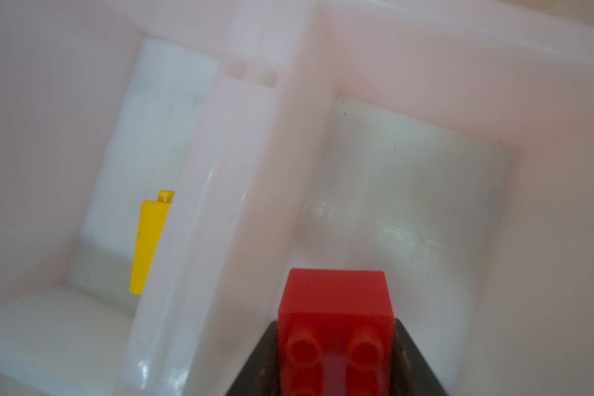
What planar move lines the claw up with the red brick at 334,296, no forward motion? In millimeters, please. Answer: 2 millimeters right / 21 millimeters up.
